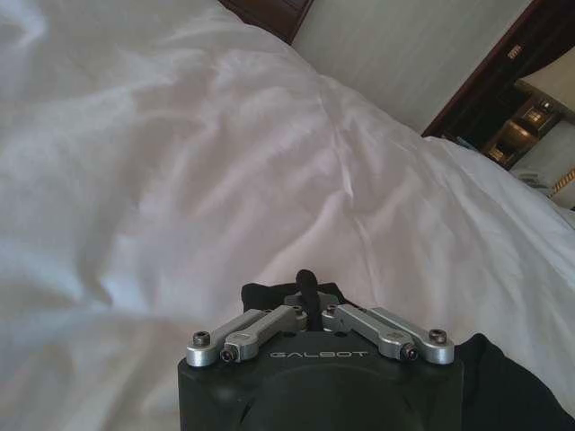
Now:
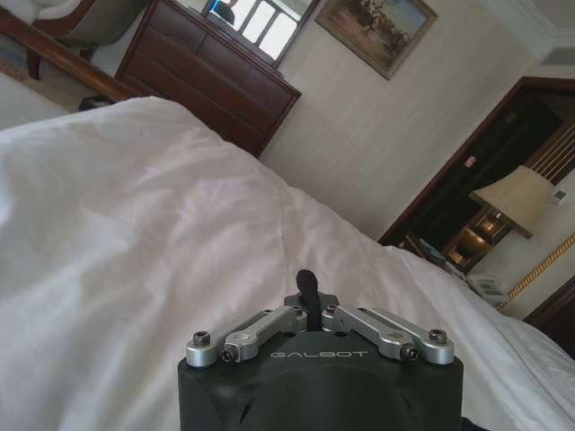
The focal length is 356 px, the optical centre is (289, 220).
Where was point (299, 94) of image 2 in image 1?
out of view
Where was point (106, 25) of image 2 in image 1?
out of view
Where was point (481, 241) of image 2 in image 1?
[525, 134]
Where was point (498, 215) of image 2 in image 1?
[546, 105]
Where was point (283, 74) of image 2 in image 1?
out of view
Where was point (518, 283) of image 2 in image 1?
[565, 176]
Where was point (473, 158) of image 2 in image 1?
[518, 47]
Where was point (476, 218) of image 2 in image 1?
[521, 111]
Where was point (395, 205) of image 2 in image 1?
[428, 108]
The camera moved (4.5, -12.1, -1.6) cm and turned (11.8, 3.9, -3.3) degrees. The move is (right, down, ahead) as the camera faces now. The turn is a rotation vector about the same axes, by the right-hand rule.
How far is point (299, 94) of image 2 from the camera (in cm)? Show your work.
Match in image 1: out of view, so can't triangulate
Estimated depth: about 258.6 cm
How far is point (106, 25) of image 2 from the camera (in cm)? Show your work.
Match in image 1: out of view, so can't triangulate
Estimated depth: about 231.4 cm
